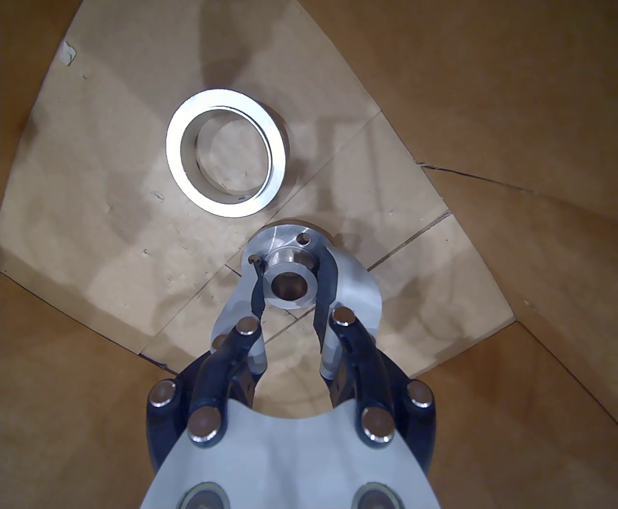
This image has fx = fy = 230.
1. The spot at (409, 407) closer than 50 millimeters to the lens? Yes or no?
no
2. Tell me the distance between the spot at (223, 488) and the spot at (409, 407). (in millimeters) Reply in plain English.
distance from the spot at (223, 488) to the spot at (409, 407) is roughly 52 millimeters
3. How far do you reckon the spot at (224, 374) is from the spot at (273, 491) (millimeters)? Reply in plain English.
The 3D distance between the spot at (224, 374) and the spot at (273, 491) comes to 31 millimeters.
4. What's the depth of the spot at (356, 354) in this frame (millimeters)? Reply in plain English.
Looking through the camera, the spot at (356, 354) is about 77 millimeters away.
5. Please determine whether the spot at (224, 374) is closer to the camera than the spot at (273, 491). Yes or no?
no
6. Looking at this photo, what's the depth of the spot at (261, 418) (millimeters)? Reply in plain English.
The range from the camera to the spot at (261, 418) is 61 millimeters.
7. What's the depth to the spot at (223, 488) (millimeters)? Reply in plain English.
The spot at (223, 488) is at a depth of 51 millimeters.
